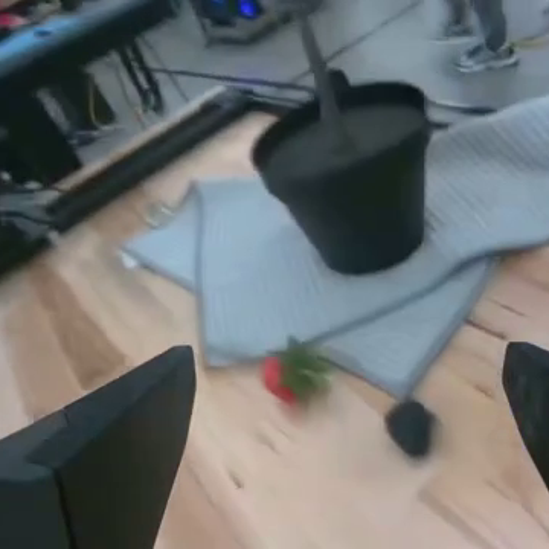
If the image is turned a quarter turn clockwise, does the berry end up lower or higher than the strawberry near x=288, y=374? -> lower
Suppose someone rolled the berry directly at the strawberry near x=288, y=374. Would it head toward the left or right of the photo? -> left
